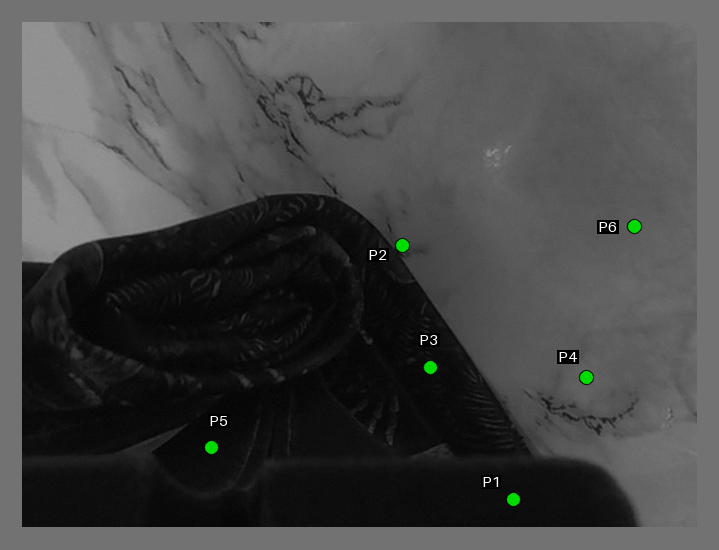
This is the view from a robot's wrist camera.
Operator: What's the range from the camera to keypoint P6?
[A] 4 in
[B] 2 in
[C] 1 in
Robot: [A]
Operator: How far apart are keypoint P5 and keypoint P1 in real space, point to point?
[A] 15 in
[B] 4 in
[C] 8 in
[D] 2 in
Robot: [D]
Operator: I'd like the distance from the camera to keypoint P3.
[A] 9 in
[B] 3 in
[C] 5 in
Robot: [C]
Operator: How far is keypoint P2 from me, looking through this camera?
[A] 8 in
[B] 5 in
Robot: [B]
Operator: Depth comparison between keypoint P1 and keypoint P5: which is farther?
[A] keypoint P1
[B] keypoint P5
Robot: [B]
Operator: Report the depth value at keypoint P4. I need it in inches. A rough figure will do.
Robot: 5 in
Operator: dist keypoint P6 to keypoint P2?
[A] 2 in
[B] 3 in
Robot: [A]
